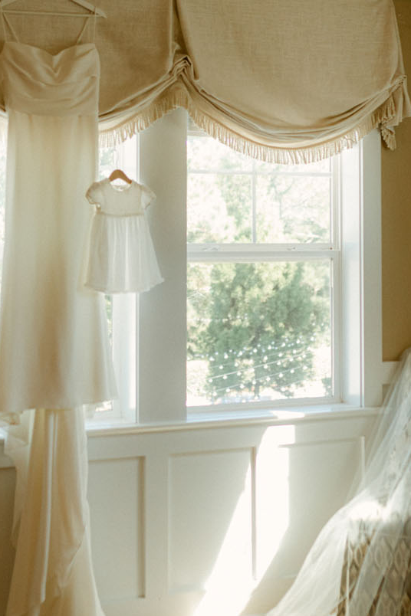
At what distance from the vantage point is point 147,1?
3.41m

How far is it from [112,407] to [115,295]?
43 cm

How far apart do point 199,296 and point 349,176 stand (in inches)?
33.0

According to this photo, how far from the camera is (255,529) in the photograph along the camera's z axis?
12.1 feet

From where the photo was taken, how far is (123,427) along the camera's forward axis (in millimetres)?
3510

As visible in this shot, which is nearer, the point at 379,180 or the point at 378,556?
the point at 378,556

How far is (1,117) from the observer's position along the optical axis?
3234 millimetres

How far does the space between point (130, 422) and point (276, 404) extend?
646 millimetres

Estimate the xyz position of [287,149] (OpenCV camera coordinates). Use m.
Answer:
(0.32, -0.63, 3.62)

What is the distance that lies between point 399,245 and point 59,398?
1617mm

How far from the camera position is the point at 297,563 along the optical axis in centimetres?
378

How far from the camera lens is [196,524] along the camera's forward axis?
3.62 m

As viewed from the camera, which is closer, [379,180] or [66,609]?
[66,609]

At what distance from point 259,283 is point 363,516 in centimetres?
102

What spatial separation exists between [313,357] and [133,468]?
3.03 ft

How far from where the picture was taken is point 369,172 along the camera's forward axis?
3840 mm

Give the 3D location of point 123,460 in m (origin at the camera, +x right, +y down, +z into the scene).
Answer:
(-0.30, 0.57, 3.51)

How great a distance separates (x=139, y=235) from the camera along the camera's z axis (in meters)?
3.32

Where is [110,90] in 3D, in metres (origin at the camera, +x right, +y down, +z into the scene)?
(-0.35, -0.80, 3.35)

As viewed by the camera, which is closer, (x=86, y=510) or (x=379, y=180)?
(x=86, y=510)

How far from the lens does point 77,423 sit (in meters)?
3.25
